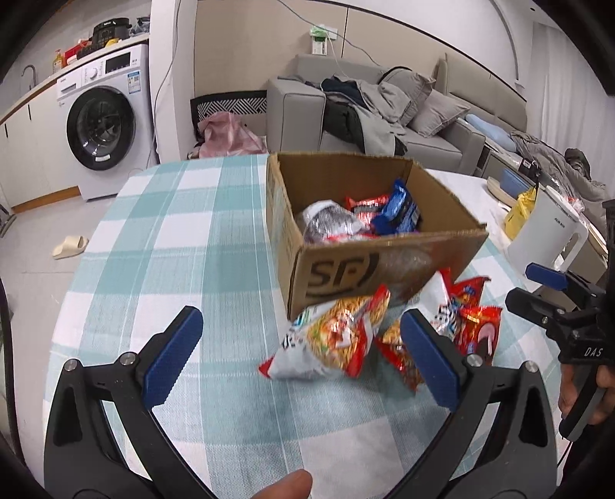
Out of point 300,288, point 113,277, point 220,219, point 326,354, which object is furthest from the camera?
point 220,219

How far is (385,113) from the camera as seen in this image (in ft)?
4.08

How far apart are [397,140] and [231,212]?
1.18 meters

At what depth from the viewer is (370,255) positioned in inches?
7.29

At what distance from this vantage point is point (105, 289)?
23.6 centimetres

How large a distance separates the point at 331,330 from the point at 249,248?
0.636 ft

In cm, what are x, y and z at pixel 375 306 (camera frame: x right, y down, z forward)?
(6.1, 5.1, 18.7)

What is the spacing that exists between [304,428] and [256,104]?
195.4cm

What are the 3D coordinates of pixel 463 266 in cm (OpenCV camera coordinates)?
(19.9, 2.6, 24.2)

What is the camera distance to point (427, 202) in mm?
308

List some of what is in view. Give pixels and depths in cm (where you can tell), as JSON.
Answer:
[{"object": "blue pack", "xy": [400, 209], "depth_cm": 30.1}, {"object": "open cardboard box", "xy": [338, 265], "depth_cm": 18.5}, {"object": "yellow bag", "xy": [523, 211]}, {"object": "white kettle", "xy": [550, 234]}, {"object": "checked tablecloth", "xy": [185, 238], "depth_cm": 32.4}, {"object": "grey sofa", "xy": [428, 150], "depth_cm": 127.2}]

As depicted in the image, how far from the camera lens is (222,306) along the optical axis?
0.25 metres

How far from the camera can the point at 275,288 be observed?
0.916 feet

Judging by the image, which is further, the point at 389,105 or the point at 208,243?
the point at 389,105

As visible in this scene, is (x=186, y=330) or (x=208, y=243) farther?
(x=208, y=243)

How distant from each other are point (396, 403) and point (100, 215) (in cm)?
176.1

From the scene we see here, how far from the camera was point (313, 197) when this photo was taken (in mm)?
328

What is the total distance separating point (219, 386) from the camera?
18.1 cm
